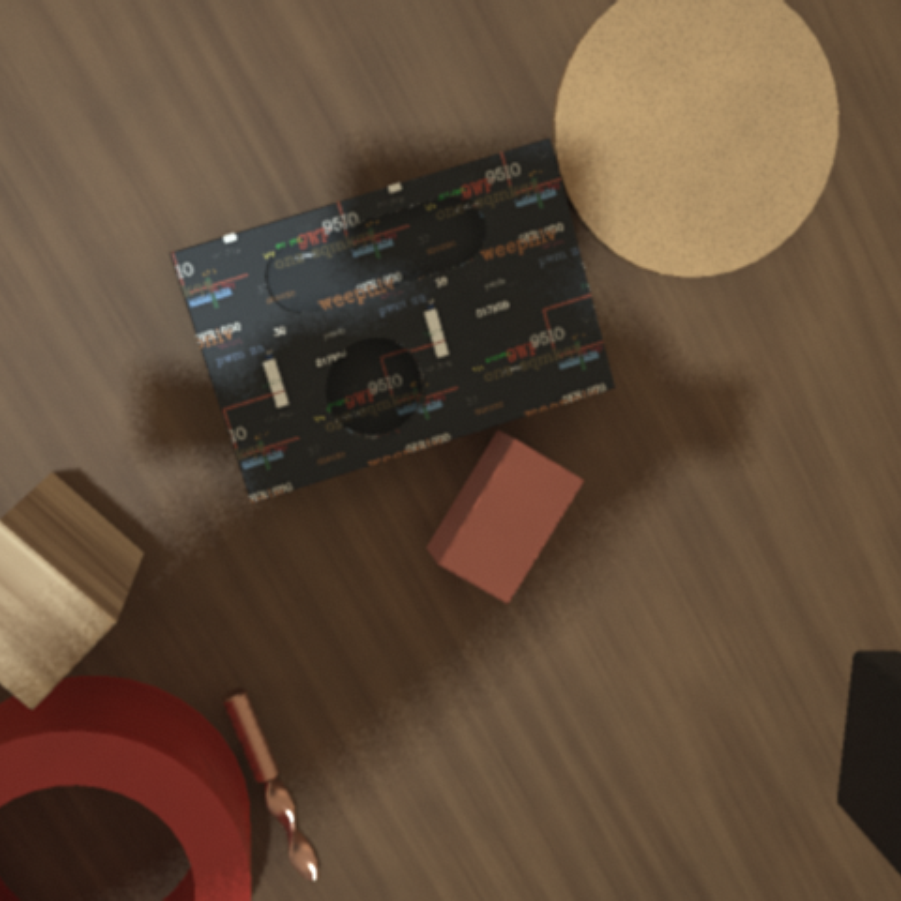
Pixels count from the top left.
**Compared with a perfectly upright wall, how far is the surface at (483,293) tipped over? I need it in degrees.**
90

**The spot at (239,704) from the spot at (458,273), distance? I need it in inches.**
6.5

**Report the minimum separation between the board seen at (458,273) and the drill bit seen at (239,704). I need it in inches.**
2.7

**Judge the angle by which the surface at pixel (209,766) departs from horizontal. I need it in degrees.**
90

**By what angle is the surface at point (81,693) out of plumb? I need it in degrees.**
0

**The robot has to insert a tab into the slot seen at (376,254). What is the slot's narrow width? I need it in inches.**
0.9

